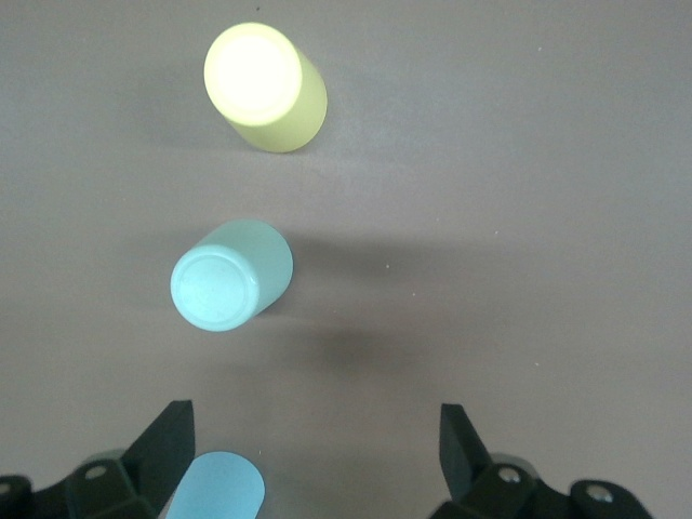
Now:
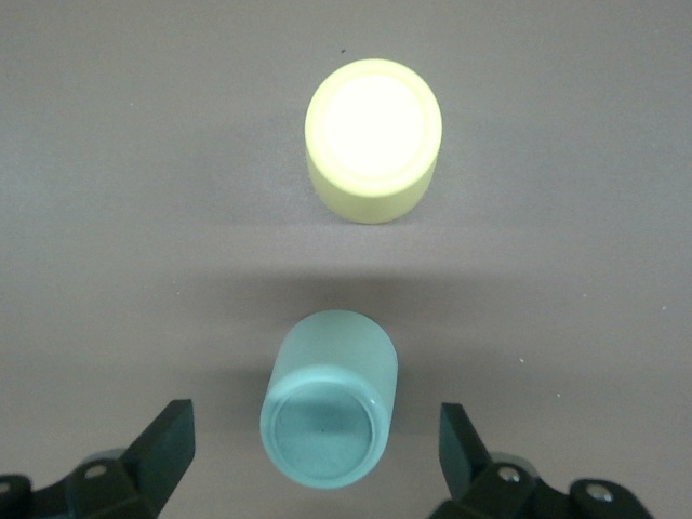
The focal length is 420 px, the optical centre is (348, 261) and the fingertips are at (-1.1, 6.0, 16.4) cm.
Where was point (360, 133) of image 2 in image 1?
[242, 78]
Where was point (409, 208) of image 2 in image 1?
[304, 141]
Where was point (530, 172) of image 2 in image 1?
[401, 119]
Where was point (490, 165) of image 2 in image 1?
[370, 111]
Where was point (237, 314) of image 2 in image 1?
[171, 218]
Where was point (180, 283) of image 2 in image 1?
[125, 191]
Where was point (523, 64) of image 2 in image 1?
[399, 30]
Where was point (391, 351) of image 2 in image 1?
[286, 253]
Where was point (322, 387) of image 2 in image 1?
[215, 259]
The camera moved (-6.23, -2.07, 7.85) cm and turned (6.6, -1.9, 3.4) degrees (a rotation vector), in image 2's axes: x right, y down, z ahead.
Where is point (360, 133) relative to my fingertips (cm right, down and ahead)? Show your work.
Same point in image 1: (242, 78)
Lens distortion: small
With the camera's turn undone = (242, 78) rotated by (-6.6, 1.9, -3.4) degrees = (252, 140)
Parallax in x = 252 − 360 = -108 px
Pixels from centre = 252 − 348 = -96 px
Depth = (focal length × move right − pixels from centre × move ahead) ÷ parallax = (420 × (-6.23) − (-96) × 7.85) ÷ (-108) = (-2616.6 − (-753.6)) ÷ (-108) = -1863 ÷ (-108) = 17.2 cm
Right of the camera = (x − centre x) × depth ÷ focal length = (360 − 348) × 17.2 ÷ 420 = 0.5 cm
Down from the camera = (y − centre y) × depth ÷ focal length = (133 − 261) × 17.2 ÷ 420 = -5.2 cm
From the fingertips = (right, down, depth) − fingertips = (0.5, -5.2, 17.2) − (-1.1, 6.0, 16.4) = (1.6, -11.2, 0.8) cm
Would closing now pinch that exact spot? no
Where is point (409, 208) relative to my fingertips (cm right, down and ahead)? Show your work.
Same point in image 1: (304, 141)
Lens distortion: small
With the camera's turn undone = (304, 141) rotated by (-6.6, 1.9, -3.4) degrees = (314, 194)
Parallax in x = 314 − 409 = -95 px
Pixels from centre = 314 − 348 = -34 px
Depth = (focal length × move right − pixels from centre × move ahead) ÷ parallax = (420 × (-6.23) − (-34) × 7.85) ÷ (-95) = (-2616.6 − (-266.9)) ÷ (-95) = -2349.7 ÷ (-95) = 24.7 cm
Right of the camera = (x − centre x) × depth ÷ focal length = (409 − 348) × 24.7 ÷ 420 = 3.6 cm
Down from the camera = (y − centre y) × depth ÷ focal length = (208 − 261) × 24.7 ÷ 420 = -3.1 cm
From the fingertips = (right, down, depth) − fingertips = (3.6, -3.1, 24.7) − (-1.1, 6.0, 16.4) = (4.7, -9.1, 8.3) cm
Would closing now pinch that exact spot? no
